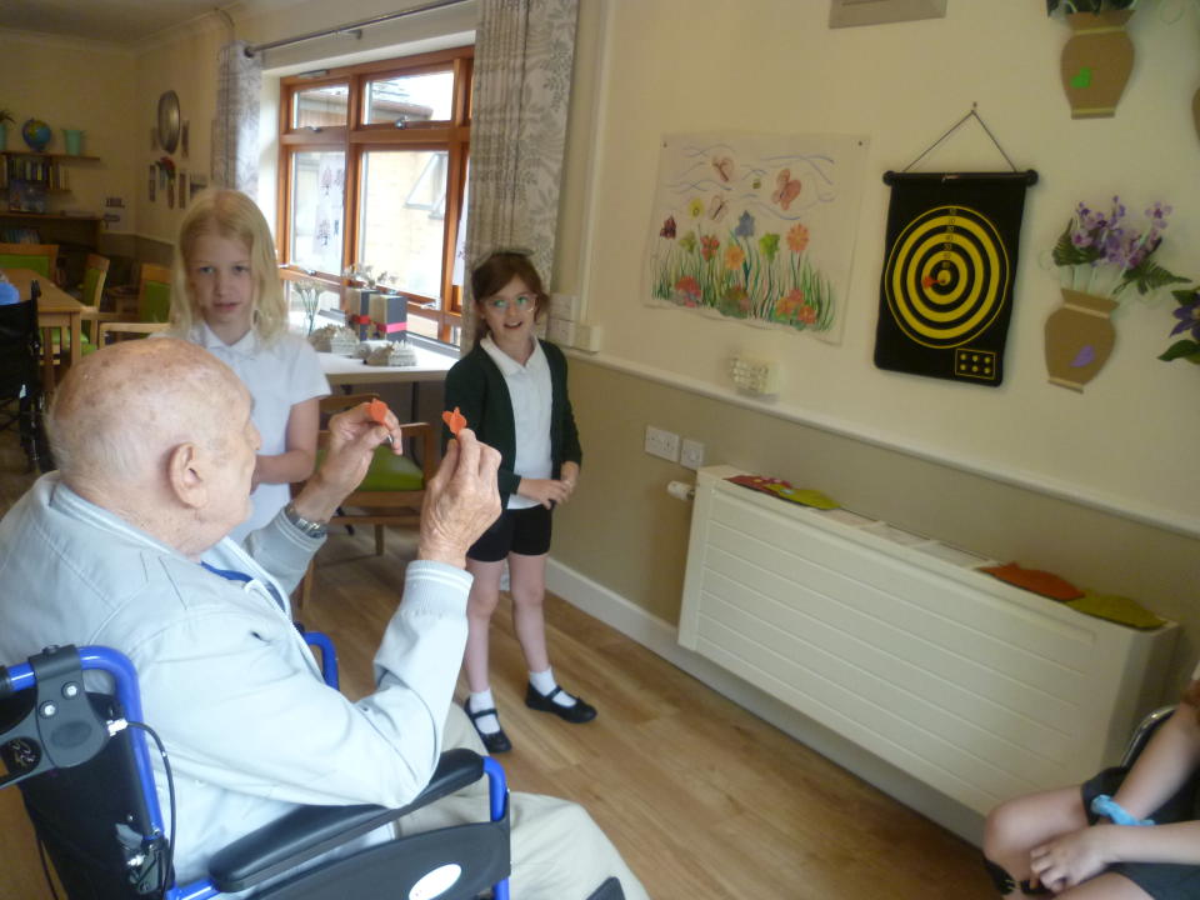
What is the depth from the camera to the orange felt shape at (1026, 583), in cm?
201.4
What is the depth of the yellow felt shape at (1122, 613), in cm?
188.5
